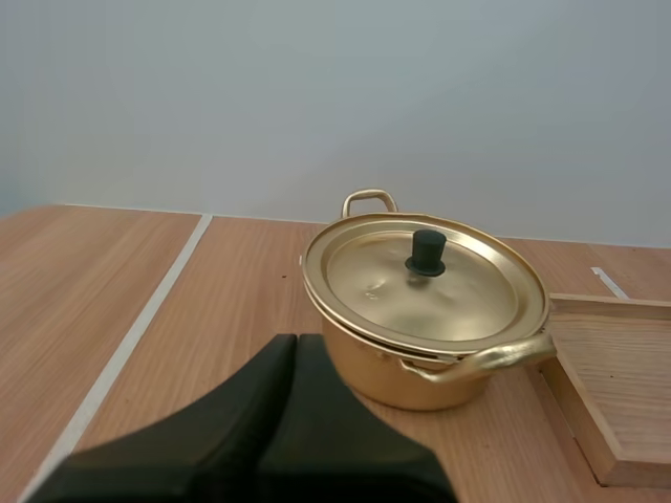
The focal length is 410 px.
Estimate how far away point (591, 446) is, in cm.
24.9
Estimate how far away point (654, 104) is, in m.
0.422
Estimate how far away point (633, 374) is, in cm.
30.7
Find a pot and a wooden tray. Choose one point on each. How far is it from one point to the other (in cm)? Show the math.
Pot: at (432, 306), depth ≈ 25.6 cm
Wooden tray: at (609, 374), depth ≈ 30.6 cm
Difference across the image ≈ 15.7 cm
Depth difference = 30.6 - 25.6 = 5.0 cm
Straight-line distance = √(difference across the image² + depth difference²) = √(15.7² + 5.0²) = 16.5 cm
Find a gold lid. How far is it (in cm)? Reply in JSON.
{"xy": [488, 301], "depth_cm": 26.6}
